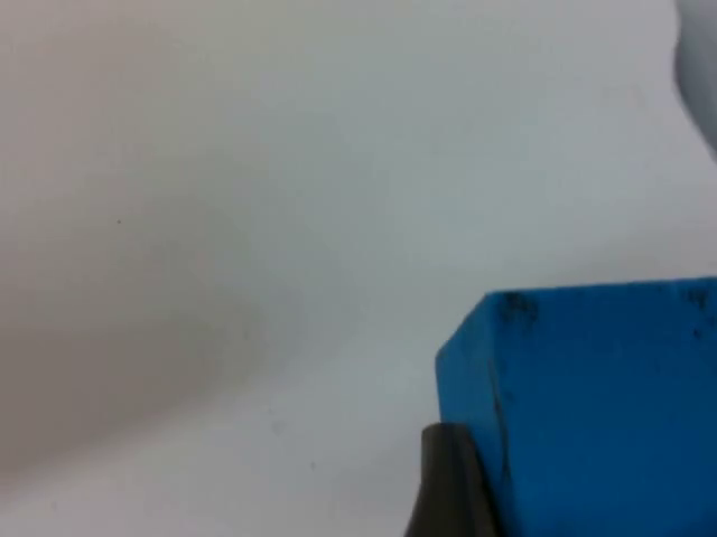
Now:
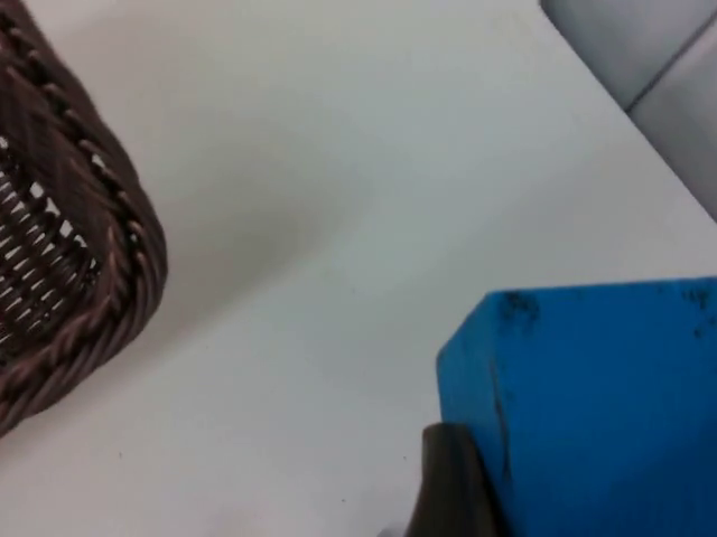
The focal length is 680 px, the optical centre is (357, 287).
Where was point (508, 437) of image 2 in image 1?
on the gripper
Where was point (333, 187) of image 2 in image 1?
[311, 278]
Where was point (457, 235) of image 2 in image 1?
hidden
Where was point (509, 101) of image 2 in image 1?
[603, 207]
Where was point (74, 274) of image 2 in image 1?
out of view
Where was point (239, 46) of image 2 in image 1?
[221, 46]
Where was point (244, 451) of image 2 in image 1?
out of view
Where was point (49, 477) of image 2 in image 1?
out of view
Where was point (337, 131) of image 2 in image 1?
[338, 196]
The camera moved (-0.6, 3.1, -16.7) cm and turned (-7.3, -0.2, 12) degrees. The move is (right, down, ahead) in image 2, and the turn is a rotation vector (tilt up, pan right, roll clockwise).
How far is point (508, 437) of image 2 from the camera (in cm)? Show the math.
Match in image 1: it moves with the camera, so can't triangulate
Depth ≈ 9.2 cm
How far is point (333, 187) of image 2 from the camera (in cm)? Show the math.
Match in image 1: (311, 278)
Lens distortion: small
Without the rotation = (311, 278) rotated by (7.3, 0.2, -12) degrees = (303, 201)
Disparity in x = 303 - 333 = -30 px
Pixels from centre = 303 - 357 = -54 px
Depth = (focal length · move right - pixels from centre · move ahead) / disparity = (680 · (-0.6) - (-54) · (-16.7)) / (-30) = (-408 - 901.8) / (-30) = -1309.8 / (-30) = 43.7 cm
